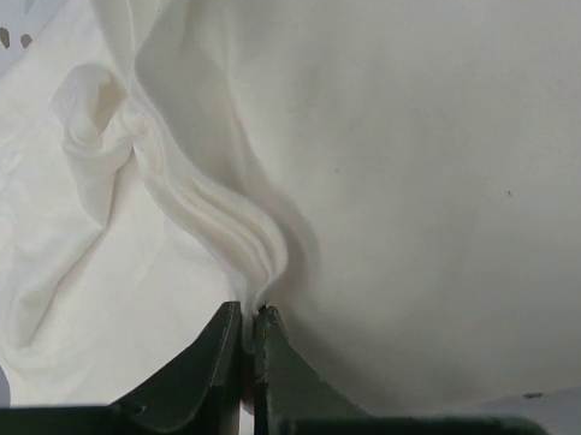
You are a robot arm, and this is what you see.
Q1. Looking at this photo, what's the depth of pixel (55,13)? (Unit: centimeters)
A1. About 27 centimeters from the camera.

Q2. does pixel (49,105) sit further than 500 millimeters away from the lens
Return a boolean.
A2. False

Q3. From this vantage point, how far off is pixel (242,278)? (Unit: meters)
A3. The camera is 0.17 meters from pixel (242,278).

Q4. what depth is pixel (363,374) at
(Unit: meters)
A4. Its depth is about 0.17 meters.

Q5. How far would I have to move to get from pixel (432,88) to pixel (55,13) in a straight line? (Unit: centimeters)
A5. Straight line: 23 centimeters.

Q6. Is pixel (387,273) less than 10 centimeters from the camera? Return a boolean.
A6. False

